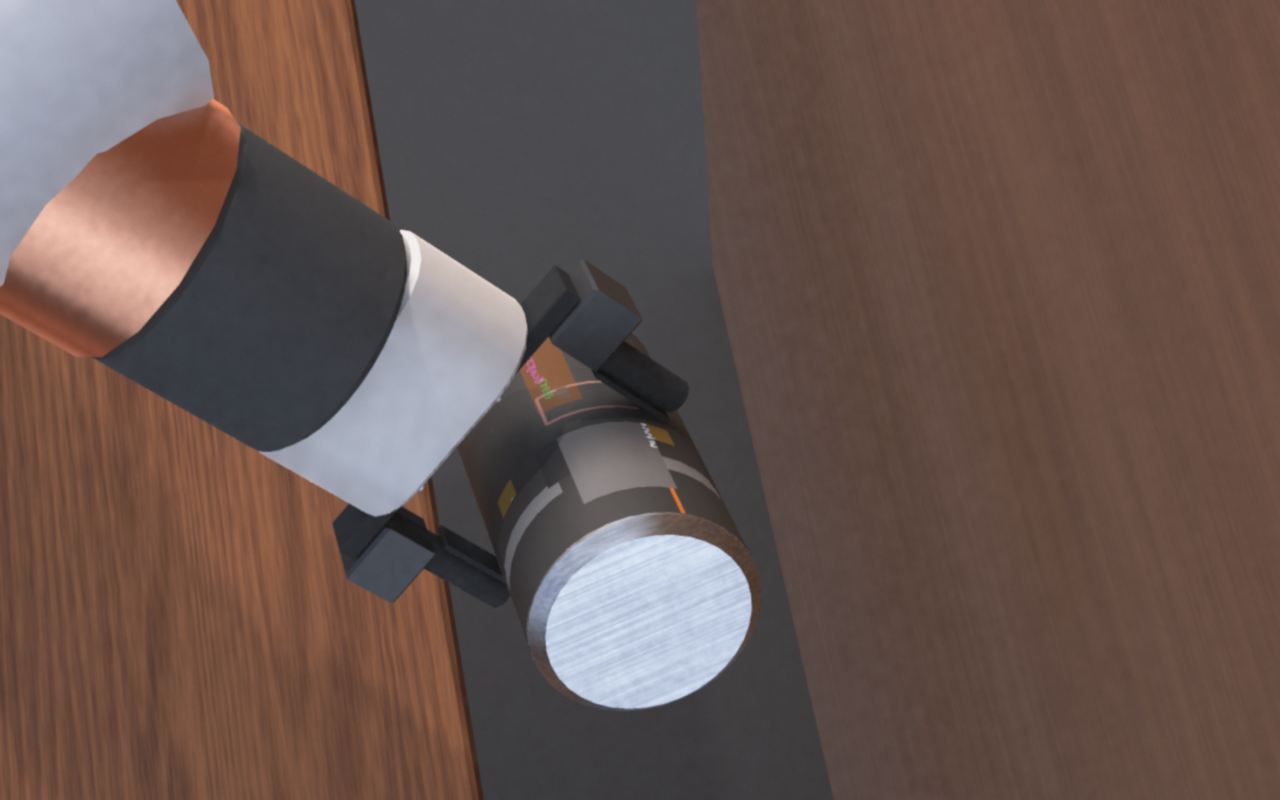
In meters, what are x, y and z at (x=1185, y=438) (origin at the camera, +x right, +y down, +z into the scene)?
(0.122, 0.009, 0.555)

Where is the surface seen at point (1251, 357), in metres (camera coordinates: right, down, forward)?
(0.120, -0.008, 0.490)

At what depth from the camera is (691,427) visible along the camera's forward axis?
191.2 centimetres

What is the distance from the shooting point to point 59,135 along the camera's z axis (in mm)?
586

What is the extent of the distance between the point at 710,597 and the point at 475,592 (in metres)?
0.084

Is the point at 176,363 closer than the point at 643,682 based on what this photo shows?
Yes

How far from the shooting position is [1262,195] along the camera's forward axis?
0.462 metres

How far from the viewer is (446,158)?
2.031 meters

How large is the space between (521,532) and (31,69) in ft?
0.627

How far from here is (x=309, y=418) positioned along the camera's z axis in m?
0.646

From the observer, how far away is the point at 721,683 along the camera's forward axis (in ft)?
5.973

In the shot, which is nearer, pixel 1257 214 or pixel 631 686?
pixel 1257 214

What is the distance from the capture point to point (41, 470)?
892mm

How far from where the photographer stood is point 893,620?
3.909 ft

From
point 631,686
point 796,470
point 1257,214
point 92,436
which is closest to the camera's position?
point 1257,214

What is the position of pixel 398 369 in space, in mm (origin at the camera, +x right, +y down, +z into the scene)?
(-64, -8, 662)

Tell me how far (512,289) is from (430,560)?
1270mm

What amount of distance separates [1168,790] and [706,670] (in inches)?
5.11

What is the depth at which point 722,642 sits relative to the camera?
0.686 meters

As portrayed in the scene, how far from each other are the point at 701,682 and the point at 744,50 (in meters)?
0.747

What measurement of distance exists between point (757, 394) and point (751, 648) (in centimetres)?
19.8

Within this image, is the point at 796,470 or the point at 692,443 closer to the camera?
the point at 692,443

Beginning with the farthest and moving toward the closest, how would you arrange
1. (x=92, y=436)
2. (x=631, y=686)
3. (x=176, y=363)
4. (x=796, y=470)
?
(x=796, y=470) > (x=92, y=436) > (x=631, y=686) > (x=176, y=363)
